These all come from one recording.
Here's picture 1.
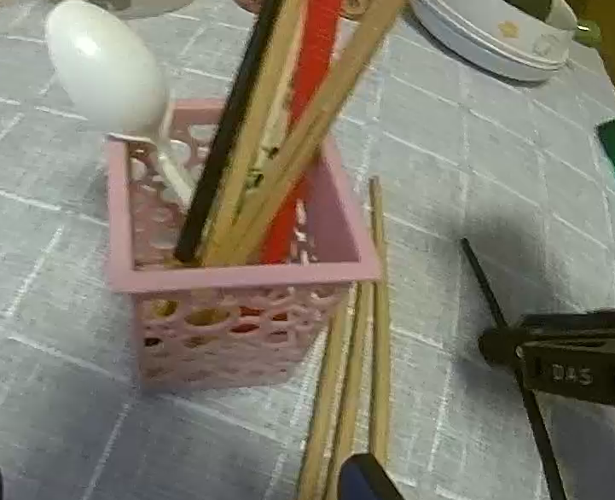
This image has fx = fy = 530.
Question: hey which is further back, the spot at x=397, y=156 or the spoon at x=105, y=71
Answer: The spot at x=397, y=156

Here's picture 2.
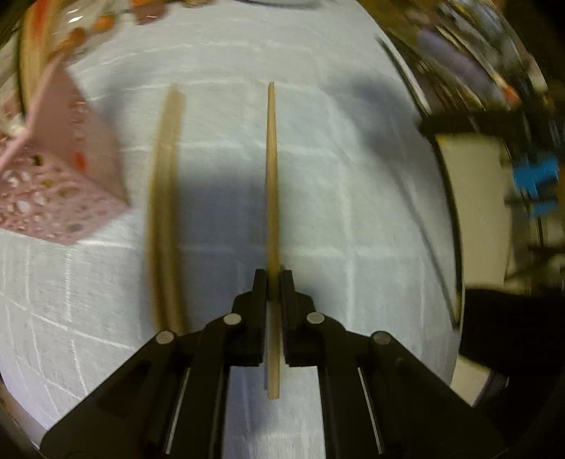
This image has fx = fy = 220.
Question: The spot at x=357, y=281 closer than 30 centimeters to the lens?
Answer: Yes

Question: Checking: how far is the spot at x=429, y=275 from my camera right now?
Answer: Approximately 14.8 centimeters

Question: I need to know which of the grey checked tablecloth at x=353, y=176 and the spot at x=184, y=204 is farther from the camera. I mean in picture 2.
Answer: The grey checked tablecloth at x=353, y=176

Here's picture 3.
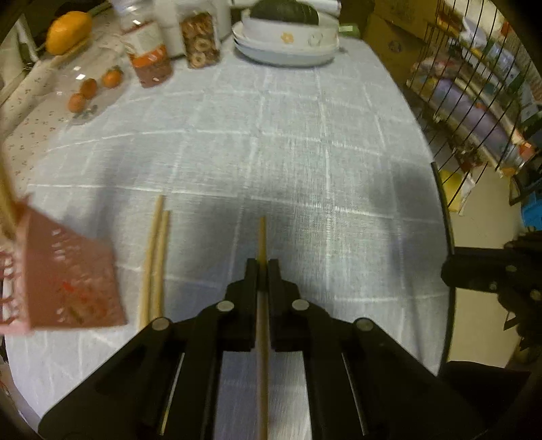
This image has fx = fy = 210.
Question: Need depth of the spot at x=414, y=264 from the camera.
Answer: Approximately 14.3 centimeters

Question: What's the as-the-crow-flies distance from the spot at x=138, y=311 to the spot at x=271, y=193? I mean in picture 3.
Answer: Approximately 14.6 centimeters

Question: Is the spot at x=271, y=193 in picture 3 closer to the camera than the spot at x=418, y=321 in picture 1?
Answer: Yes

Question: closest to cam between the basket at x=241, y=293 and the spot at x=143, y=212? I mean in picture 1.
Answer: The basket at x=241, y=293

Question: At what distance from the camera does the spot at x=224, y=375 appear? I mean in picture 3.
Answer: Approximately 11.4 centimeters

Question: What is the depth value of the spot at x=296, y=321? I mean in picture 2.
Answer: Approximately 7.6 centimeters

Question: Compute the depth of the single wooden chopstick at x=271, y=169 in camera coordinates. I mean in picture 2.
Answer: Approximately 14.3 centimeters

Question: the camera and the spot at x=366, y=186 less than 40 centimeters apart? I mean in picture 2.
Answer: Yes

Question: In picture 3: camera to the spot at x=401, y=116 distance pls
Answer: Approximately 21.5 centimeters

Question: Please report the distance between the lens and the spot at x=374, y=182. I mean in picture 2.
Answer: Approximately 15.8 centimeters

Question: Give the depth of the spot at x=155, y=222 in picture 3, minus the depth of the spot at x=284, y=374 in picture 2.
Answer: 3.8 centimeters

